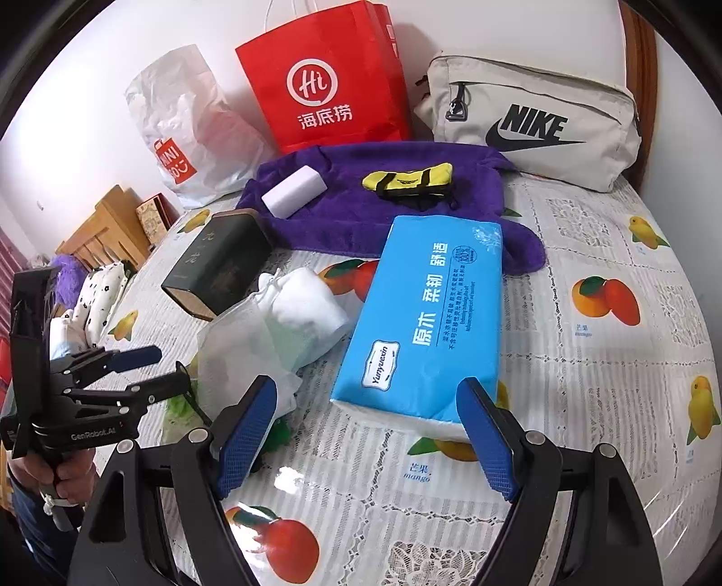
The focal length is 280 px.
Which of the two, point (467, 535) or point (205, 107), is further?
point (205, 107)

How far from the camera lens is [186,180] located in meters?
0.403

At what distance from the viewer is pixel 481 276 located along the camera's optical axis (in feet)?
0.531

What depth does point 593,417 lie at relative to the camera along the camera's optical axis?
5.44 inches

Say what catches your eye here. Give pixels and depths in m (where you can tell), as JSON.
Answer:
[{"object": "white sponge block", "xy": [294, 190], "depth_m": 0.329}, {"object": "blue tissue pack", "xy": [433, 316], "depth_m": 0.153}, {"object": "red paper bag", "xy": [334, 81], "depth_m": 0.308}, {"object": "purple towel", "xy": [361, 218]}, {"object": "grey Nike bag", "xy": [542, 122], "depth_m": 0.249}, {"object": "table", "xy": [600, 406]}]

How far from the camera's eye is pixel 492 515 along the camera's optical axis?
124 millimetres

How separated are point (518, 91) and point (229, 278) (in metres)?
0.429

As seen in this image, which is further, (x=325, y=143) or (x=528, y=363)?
(x=325, y=143)

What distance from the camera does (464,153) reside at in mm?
325

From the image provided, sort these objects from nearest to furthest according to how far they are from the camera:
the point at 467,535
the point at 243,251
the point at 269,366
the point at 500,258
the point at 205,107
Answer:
1. the point at 467,535
2. the point at 500,258
3. the point at 269,366
4. the point at 243,251
5. the point at 205,107

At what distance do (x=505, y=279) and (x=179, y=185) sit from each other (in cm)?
57.2

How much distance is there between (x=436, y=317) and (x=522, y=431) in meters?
0.086

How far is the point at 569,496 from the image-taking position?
0.370 ft

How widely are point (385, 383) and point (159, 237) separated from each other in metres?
0.996

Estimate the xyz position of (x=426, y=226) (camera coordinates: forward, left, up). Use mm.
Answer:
(199, -44, 60)

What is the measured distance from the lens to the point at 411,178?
319 millimetres

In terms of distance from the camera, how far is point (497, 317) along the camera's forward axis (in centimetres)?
14.6

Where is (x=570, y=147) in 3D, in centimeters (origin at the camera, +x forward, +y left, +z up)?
(24.9, -27.2, 21.3)
